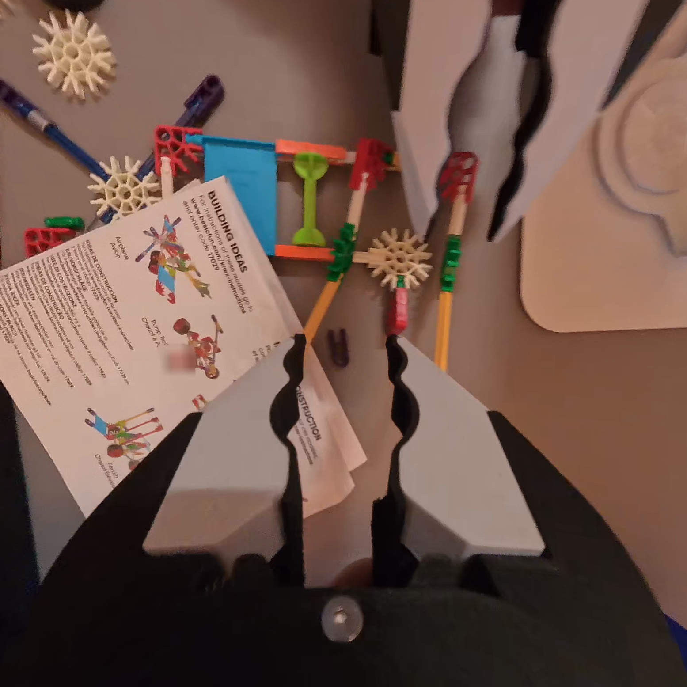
farther from camera (the red corner connector @ (457, 176) vs the spot at (638, 58)):
The red corner connector @ (457, 176)
the white mounting plate @ (611, 279) z distance from camera:
23.2 cm
farther target (the spot at (571, 237), the instruction sheet @ (129, 316)):
The spot at (571, 237)
distance from camera to the spot at (572, 528):
6.3 cm
the snowflake connector @ (400, 258) distance from lens:
21.9 cm
